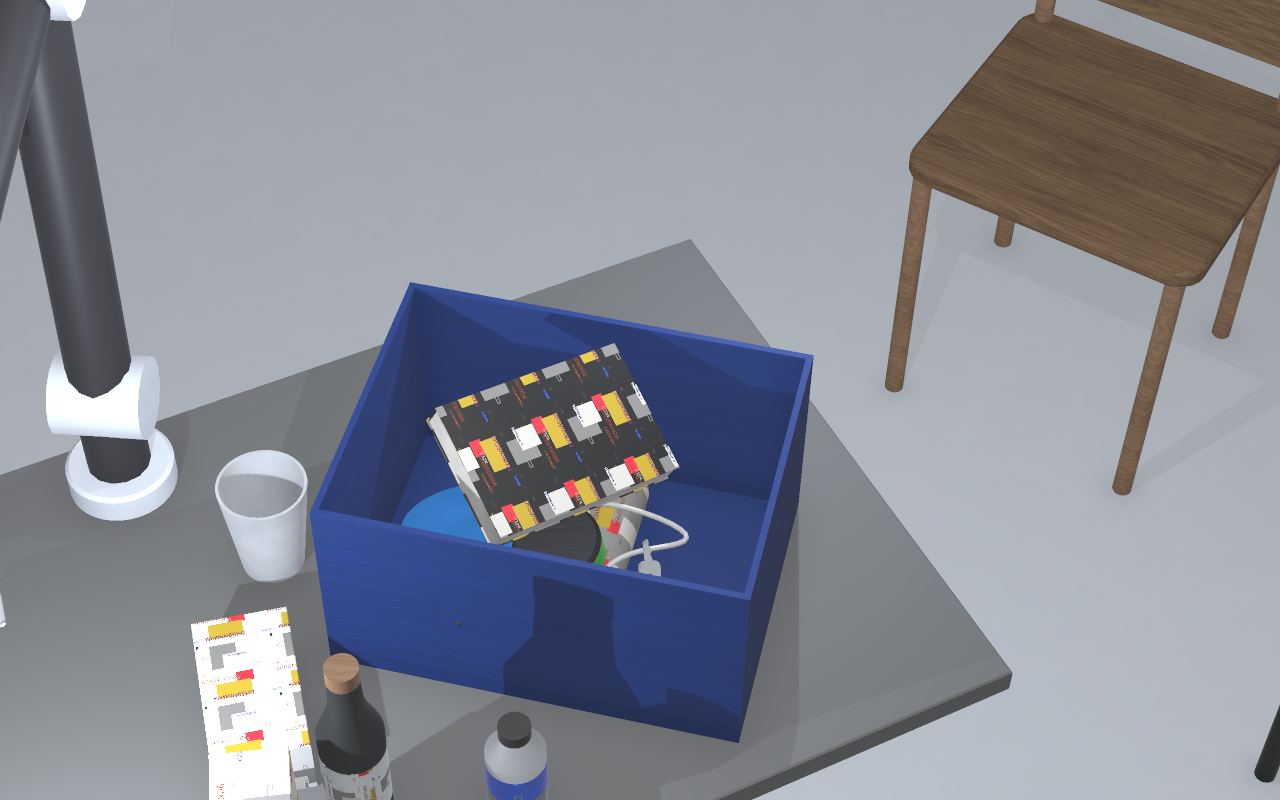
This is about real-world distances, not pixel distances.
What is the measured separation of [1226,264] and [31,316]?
1.909 meters

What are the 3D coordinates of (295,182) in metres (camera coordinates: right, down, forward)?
(-0.573, -0.362, 3.794)

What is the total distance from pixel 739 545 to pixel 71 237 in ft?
2.349

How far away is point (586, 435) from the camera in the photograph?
2.112 metres

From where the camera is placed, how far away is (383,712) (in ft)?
7.051

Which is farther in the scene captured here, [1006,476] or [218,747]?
[1006,476]

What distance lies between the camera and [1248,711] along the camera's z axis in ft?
10.190

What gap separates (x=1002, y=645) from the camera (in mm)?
3175

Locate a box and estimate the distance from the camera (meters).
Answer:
(253, 688), 2.084 meters

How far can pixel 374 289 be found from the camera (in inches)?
142.81

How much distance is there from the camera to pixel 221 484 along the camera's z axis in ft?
7.203

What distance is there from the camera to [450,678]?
2166 mm

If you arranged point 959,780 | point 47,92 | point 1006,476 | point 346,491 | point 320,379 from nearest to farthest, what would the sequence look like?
point 47,92
point 346,491
point 320,379
point 959,780
point 1006,476

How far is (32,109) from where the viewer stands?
1.966 meters

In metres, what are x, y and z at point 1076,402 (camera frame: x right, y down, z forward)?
(0.667, 0.004, 3.484)

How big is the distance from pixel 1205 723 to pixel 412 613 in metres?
1.410

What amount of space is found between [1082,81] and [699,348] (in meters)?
1.305

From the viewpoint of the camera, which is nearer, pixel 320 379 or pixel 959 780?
pixel 320 379
